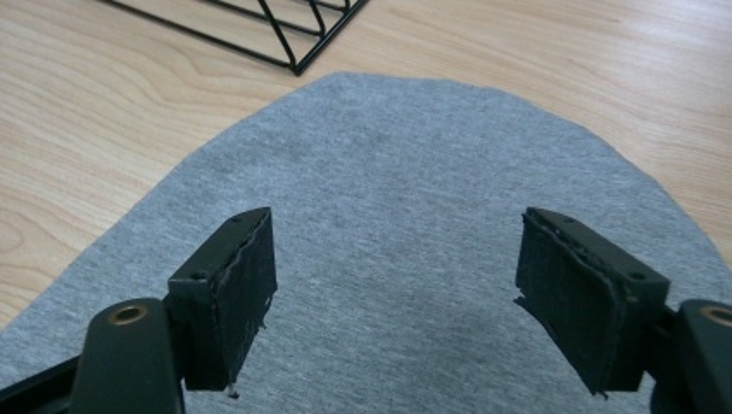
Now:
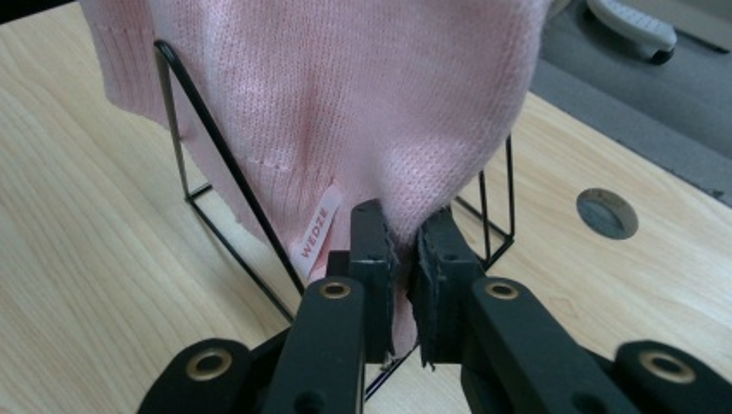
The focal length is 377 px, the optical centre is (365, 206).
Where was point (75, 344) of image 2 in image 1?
out of view
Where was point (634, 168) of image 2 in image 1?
out of view
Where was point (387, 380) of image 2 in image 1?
[320, 57]
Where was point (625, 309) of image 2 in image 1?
out of view
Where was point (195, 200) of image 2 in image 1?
out of view
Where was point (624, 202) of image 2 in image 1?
out of view
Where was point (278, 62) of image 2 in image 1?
out of view
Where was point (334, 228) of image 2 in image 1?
out of view
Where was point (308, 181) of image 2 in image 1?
out of view
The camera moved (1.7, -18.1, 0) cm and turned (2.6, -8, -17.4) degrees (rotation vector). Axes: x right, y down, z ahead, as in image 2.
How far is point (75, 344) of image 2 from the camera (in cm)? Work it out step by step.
Match in image 1: out of view, so can't triangulate
Depth ≈ 22.2 cm
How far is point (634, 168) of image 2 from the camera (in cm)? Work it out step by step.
Match in image 1: out of view, so can't triangulate
Depth ≈ 33.3 cm
